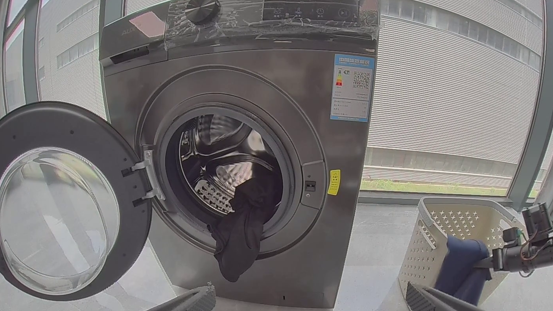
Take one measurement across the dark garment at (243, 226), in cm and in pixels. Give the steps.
Physical size ≈ 25.8 cm
Endpoints: (218, 261), (275, 183)
Size in pixels = √((275 − 218)² + (261 − 183)²) = 97 px
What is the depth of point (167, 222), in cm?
48.0
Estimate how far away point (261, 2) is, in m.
0.252
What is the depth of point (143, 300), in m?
0.550
